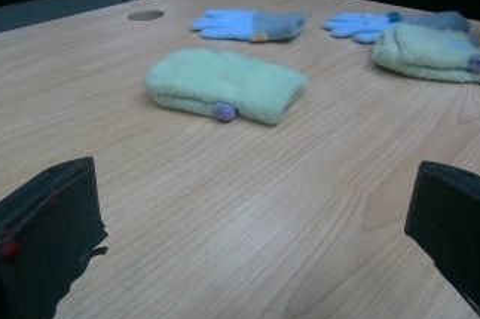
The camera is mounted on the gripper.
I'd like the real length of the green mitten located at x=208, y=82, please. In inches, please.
4.2 inches.
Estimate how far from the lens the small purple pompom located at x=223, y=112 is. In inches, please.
8.9 inches.
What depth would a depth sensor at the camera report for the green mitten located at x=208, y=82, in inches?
9.3 inches.
